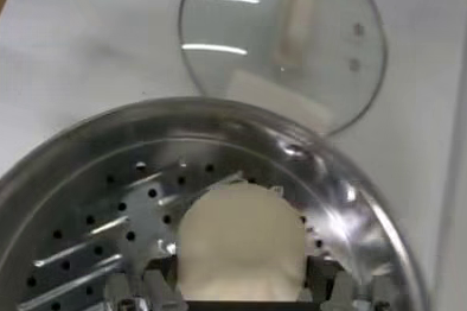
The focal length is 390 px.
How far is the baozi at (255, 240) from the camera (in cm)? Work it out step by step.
Real size ~ 7.6 cm
Opposite edges: (177, 240), (306, 240)
Size in pixels = 306 - 177 = 129 px
Distance = focal length * real size / size in pixels = 390 * 7.6 / 129 = 23.0 cm
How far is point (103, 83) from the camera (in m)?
0.456
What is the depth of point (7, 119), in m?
0.431
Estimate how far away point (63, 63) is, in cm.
45.3
